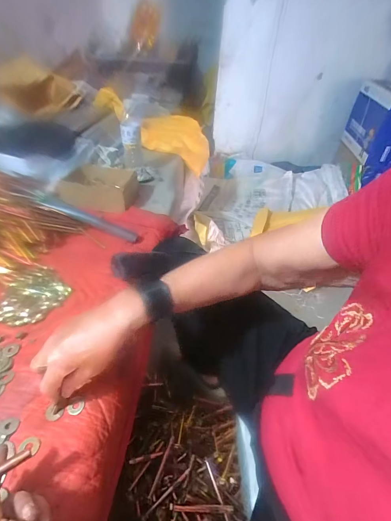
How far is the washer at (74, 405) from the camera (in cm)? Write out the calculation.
Opposite edges: (76, 397), (76, 415)
Actual span: about 2.4 cm
Span in pixels = 415 - 397 = 18 px
Focal length: about 280 px
Distance = focal length * actual span / span in pixels = 280 * 2.4 / 18 = 37.3 cm
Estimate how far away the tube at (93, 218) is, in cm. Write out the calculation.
Opposite edges: (38, 197), (138, 239)
Actual span: about 24.6 cm
Span in pixels = sqrt((138 - 38)^2 + (239 - 197)^2) = 108 px
Distance = focal length * actual span / span in pixels = 280 * 24.6 / 108 = 63.8 cm
